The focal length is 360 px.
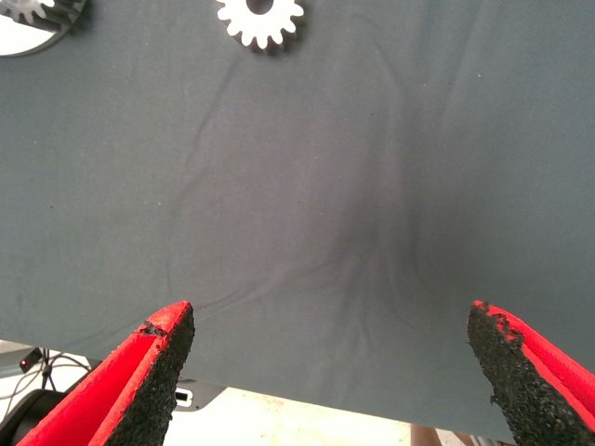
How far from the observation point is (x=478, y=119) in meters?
0.244

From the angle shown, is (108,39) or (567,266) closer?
(108,39)

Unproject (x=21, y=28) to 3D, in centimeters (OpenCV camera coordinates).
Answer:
(-17.8, -12.0, 22.4)

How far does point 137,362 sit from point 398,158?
0.219m

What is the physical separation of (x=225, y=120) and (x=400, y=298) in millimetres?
191

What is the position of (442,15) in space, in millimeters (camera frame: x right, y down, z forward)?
(89, -129, 225)

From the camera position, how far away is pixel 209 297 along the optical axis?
288 mm

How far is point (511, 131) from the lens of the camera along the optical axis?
9.70 inches

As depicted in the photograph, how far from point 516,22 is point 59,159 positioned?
325 millimetres

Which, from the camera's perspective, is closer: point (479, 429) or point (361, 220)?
point (361, 220)

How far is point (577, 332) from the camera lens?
295mm

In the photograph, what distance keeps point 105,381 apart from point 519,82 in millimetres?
278

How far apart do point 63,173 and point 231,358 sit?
197 mm

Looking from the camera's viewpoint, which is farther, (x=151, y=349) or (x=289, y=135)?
(x=289, y=135)

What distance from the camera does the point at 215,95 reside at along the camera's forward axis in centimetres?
24.2

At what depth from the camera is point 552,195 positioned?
0.851 ft

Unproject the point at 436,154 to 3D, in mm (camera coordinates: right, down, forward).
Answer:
(94, -45, 252)

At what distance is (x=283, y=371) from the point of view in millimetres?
309

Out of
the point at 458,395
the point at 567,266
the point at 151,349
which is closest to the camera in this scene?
the point at 151,349

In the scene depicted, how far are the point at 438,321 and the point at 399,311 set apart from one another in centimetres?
3.5

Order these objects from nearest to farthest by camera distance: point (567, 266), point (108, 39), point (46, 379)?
point (108, 39)
point (567, 266)
point (46, 379)

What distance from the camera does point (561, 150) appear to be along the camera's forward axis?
250 millimetres

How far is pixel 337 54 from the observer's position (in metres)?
0.233
